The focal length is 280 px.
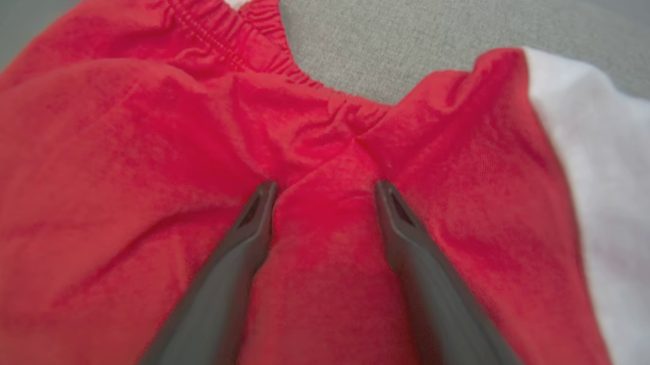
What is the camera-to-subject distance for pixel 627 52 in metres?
0.114

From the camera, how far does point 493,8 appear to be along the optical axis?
0.415ft

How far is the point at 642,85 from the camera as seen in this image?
107 millimetres

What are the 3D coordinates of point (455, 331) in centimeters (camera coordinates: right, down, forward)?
(2.7, 3.1, 5.7)

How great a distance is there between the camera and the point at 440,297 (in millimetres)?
63

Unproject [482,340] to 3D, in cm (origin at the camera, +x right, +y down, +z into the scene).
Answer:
(3.2, 3.2, 5.5)

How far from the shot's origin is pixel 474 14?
0.127 m

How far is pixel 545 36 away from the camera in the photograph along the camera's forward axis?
0.383 ft

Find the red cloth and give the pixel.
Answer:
[116,146]

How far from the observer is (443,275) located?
0.067 m

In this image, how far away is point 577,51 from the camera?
113 millimetres
